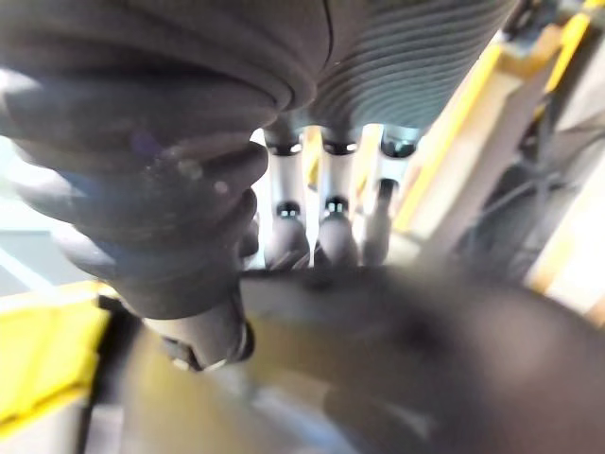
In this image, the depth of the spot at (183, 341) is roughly 94 mm.
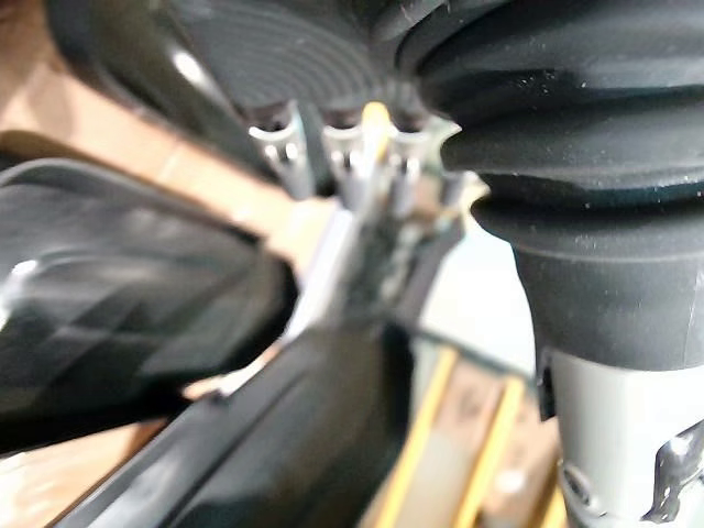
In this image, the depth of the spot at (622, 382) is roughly 63 mm.
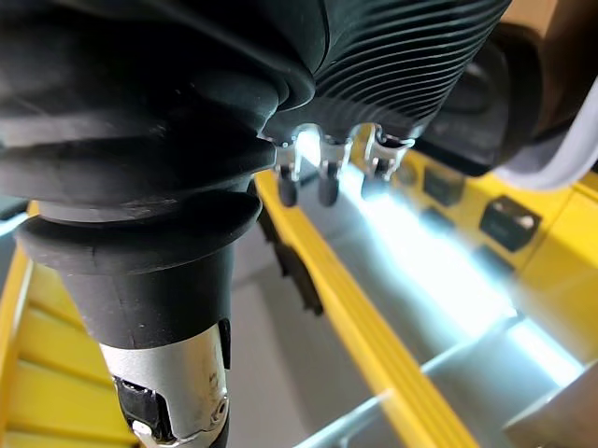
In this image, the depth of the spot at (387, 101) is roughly 102 mm.
